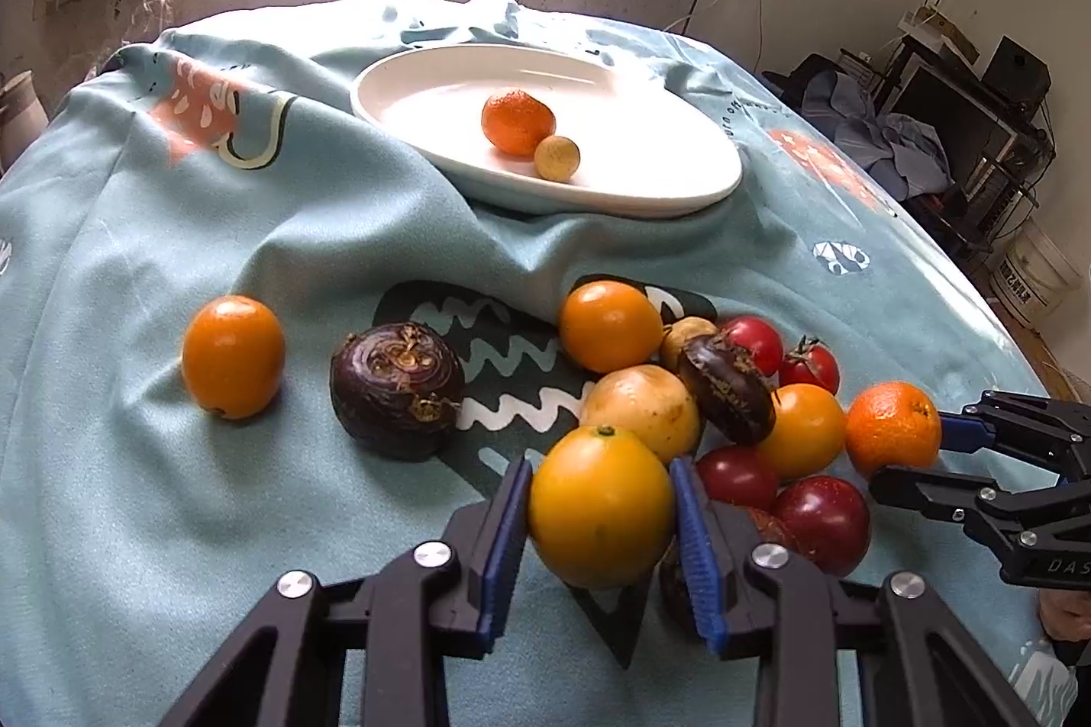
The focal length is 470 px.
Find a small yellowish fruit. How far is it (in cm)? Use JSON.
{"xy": [557, 157], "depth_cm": 23.3}
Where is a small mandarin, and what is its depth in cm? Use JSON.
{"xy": [516, 120], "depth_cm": 23.4}
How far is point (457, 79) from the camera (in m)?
0.30
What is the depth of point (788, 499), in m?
0.14
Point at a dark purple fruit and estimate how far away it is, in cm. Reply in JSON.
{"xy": [396, 389], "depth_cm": 12.6}
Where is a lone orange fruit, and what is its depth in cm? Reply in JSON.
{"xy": [233, 355], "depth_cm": 10.9}
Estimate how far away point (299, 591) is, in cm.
6.1
